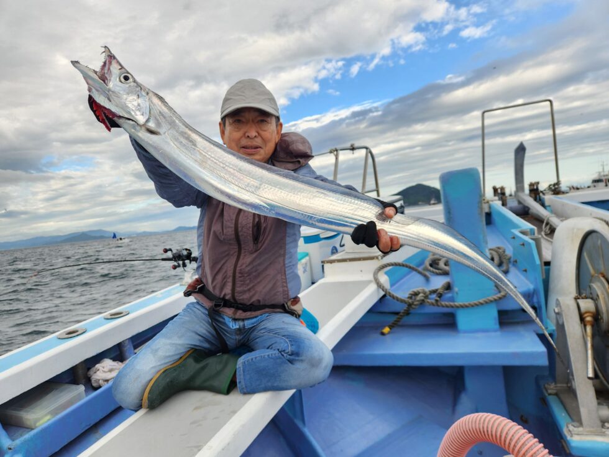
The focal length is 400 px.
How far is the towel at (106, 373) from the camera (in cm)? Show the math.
Edges: (92, 386), (124, 362)
Real size ≈ 11.7 cm
Size in the image = √((124 − 92)² + (386 − 362)²) = 40 px
Distance = focal length × real size / size in the image = 400 × 11.7 / 40 = 117.0 cm
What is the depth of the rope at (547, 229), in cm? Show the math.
Edges: (549, 217), (545, 239)
Real size ≈ 12.8 cm
Size in the image = √((549 − 545)² + (239 − 217)²) = 22 px
Distance = focal length × real size / size in the image = 400 × 12.8 / 22 = 232.7 cm
